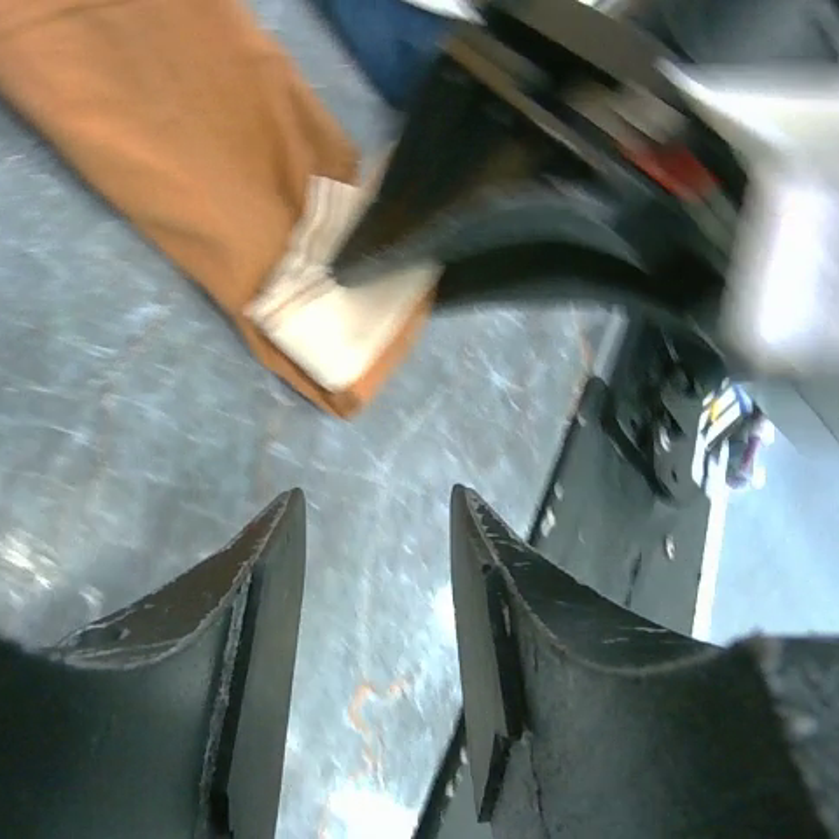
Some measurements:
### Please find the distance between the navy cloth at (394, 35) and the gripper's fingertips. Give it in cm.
25.0 cm

